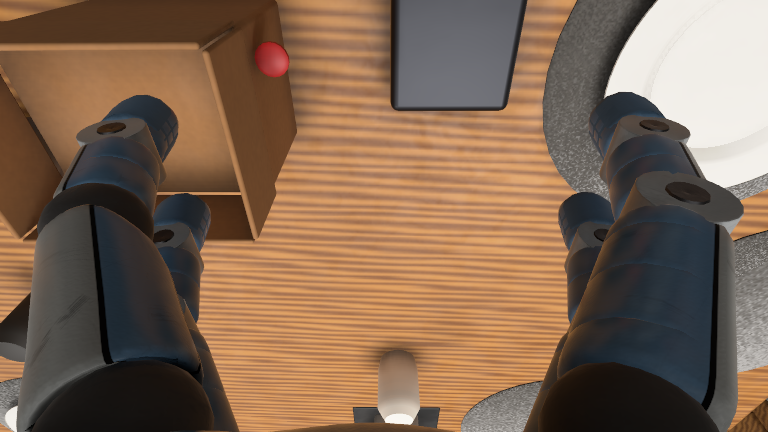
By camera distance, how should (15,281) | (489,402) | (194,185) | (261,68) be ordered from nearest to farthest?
(261,68)
(194,185)
(15,281)
(489,402)

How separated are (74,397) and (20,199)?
0.33m

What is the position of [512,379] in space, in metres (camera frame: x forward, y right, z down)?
(0.720, 0.241, 0.306)

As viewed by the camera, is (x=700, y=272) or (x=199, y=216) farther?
(x=199, y=216)

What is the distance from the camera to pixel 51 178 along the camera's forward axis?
1.003ft

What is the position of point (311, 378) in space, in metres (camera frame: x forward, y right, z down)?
(0.723, -0.136, 0.305)

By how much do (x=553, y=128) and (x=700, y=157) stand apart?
0.17 metres

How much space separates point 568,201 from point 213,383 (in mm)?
126

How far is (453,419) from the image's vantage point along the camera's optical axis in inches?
32.14

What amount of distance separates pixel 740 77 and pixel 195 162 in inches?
19.99

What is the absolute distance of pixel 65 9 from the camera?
30.1 centimetres

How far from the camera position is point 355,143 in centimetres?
42.8

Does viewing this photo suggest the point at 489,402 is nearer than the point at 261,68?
No

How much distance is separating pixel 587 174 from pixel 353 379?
1.768 ft

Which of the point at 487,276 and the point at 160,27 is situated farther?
the point at 487,276

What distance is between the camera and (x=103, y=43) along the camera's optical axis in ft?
0.65

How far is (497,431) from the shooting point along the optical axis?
2.748 ft

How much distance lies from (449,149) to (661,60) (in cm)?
21.2

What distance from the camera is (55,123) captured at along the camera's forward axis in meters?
0.29

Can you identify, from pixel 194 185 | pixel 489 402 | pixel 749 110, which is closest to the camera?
pixel 194 185

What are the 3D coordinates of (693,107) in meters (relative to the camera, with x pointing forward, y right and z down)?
(0.390, 0.314, -0.110)

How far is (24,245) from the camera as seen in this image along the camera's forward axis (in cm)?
52.4

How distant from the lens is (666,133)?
0.10 m
